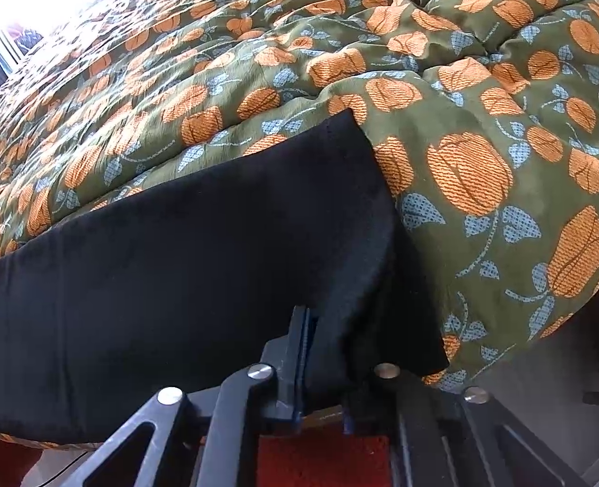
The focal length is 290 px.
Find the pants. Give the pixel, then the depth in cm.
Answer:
[167,284], 13.7 cm

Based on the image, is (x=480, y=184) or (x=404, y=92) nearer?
(x=480, y=184)

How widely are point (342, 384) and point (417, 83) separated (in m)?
0.184

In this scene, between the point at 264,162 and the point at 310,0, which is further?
the point at 310,0

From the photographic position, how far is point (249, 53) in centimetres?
22.2

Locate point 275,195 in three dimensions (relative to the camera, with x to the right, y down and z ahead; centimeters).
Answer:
(-1.2, -2.4, 14.4)

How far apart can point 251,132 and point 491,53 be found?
8.29 inches

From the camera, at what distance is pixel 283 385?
0.074 m

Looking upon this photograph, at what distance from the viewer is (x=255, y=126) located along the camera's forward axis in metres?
0.182

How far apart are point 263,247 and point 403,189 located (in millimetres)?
74

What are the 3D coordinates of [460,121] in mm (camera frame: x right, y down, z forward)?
(93, -71, 142)

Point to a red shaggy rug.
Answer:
(323, 484)

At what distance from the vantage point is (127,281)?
142 millimetres

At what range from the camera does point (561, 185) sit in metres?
0.110

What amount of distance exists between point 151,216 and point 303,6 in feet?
0.987

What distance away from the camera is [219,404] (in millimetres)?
63

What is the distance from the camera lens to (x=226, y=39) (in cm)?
28.6

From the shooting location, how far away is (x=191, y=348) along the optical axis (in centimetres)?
12.6

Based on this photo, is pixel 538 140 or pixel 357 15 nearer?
pixel 538 140

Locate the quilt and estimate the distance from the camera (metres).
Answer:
(462, 112), 0.145 metres
